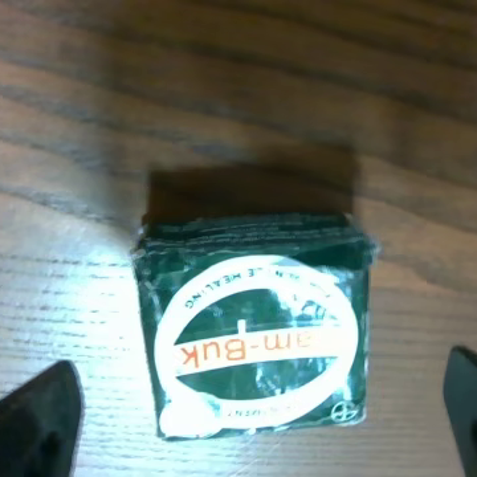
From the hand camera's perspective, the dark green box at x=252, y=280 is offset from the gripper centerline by 0.017 m up.
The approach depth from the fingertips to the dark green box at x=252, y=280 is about 0.020 m.
